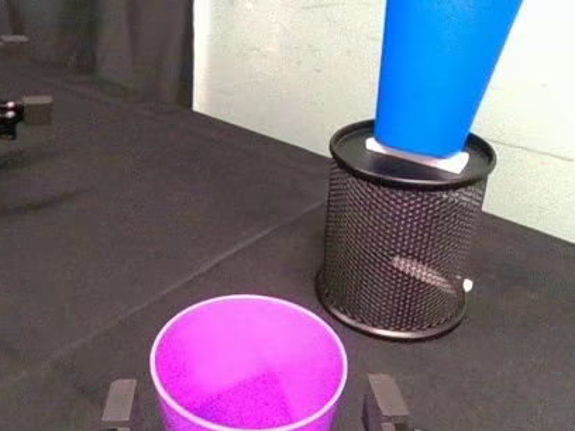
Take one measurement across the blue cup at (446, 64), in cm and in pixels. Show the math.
Physical size ≈ 5.0 cm
Opposite edges: (382, 56), (492, 71)
Size in pixels = √((492 - 382)² + (71 - 56)²) = 111 px
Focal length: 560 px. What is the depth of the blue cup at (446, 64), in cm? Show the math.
Distance from the camera = focal length × physical size / size in pixels = 560 × 5.0 / 111 = 25.2 cm
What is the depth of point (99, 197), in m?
0.455
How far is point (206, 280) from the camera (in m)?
0.355
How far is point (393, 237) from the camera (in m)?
0.277
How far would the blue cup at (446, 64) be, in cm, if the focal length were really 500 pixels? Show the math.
Distance from the camera = focal length × physical size / size in pixels = 500 × 5.0 / 111 = 22.5 cm
